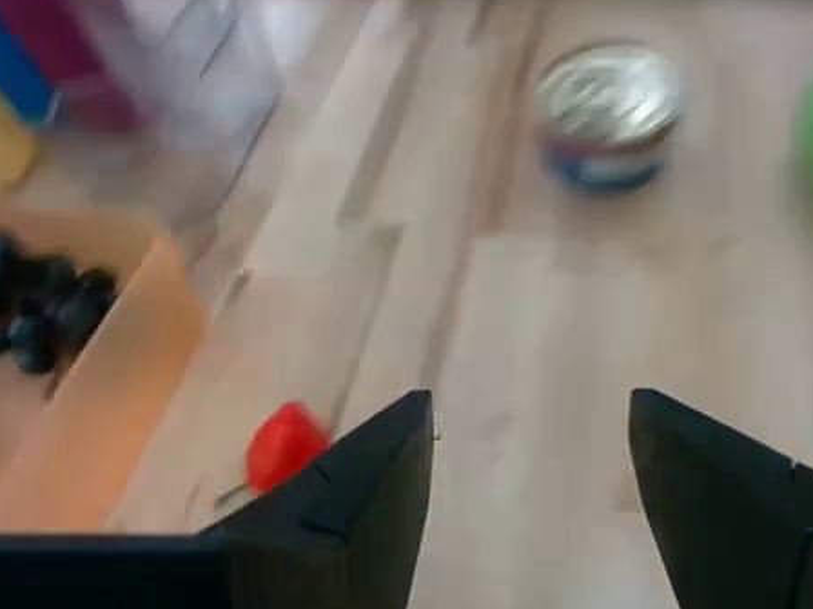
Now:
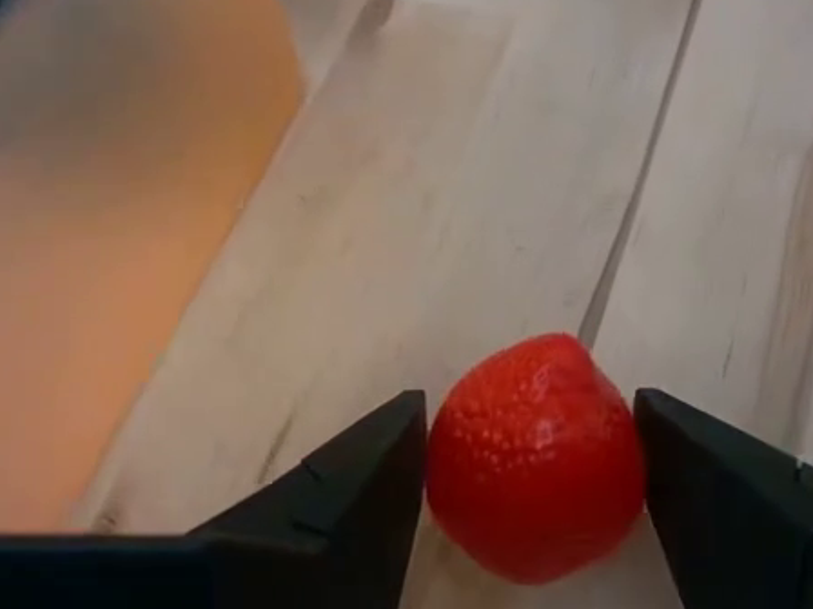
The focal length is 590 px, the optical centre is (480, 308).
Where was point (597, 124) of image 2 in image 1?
[343, 326]
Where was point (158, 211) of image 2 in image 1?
[138, 388]
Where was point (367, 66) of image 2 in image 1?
[237, 308]
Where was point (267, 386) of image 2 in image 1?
[190, 464]
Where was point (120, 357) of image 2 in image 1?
[119, 457]
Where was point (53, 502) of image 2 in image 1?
[86, 529]
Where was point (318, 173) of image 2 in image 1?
[213, 362]
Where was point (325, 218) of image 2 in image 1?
[217, 383]
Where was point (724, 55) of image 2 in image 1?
[400, 288]
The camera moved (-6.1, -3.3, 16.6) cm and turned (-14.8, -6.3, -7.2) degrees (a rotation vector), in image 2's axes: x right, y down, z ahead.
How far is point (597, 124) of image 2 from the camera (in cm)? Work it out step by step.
In image 1: (343, 326)
Lens distortion: small
With the camera's turn undone = (343, 326) rotated by (14.8, 6.3, 7.2) degrees = (416, 159)
Parallax in x = 416 - 597 = -181 px
Pixels from centre = 416 - 480 = -64 px
Depth = (focal length * move right - pixels from centre * move ahead) / parallax = (590 * (-6.1) - (-64) * 16.6) / (-181) = (-3599 - (-1062.4)) / (-181) = -2536.6 / (-181) = 14.0 cm
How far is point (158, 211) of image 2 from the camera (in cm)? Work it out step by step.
In image 1: (138, 388)
Lens distortion: small
With the camera's turn undone = (138, 388) rotated by (14.8, 6.3, 7.2) degrees = (220, 197)
Parallax in x = 220 - 158 = 62 px
Pixels from centre = 220 - 480 = -260 px
Depth = (focal length * move right - pixels from centre * move ahead) / parallax = (590 * (-6.1) - (-260) * 16.6) / 62 = (-3599 - (-4316)) / 62 = 717 / 62 = 11.6 cm
